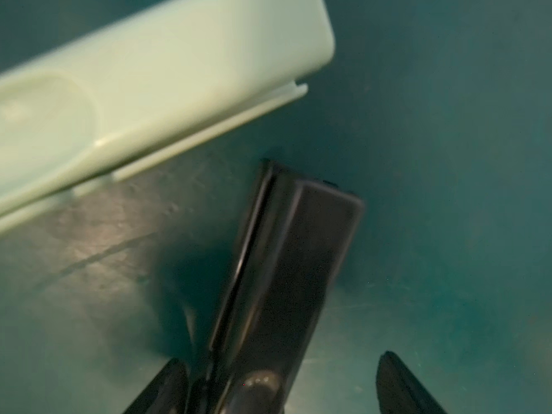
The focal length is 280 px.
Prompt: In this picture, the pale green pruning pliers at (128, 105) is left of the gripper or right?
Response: For the pale green pruning pliers at (128, 105), it's left.

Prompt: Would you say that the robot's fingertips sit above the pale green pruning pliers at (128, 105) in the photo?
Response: No.

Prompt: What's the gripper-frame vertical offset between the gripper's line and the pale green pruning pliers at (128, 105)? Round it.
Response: A correction of 0.08 metres up.

